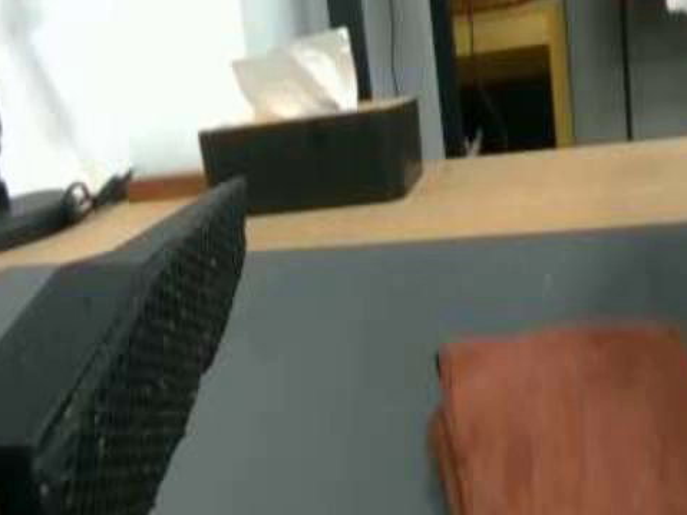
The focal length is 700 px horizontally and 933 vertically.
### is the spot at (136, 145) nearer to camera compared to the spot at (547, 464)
nope

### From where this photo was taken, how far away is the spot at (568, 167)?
around 75 centimeters

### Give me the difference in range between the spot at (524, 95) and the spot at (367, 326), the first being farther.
around 205 centimeters

